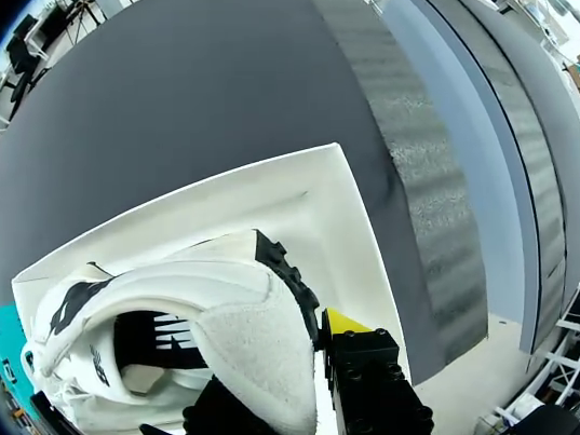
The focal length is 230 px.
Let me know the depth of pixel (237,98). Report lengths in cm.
Close to 26.1cm.
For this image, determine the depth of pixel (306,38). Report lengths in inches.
10.8in or so.
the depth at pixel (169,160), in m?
Maybe 0.251m.
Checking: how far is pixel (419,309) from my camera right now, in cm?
Close to 24.5cm.
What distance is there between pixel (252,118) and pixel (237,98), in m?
They're about 0.039m apart.
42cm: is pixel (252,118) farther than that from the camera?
no
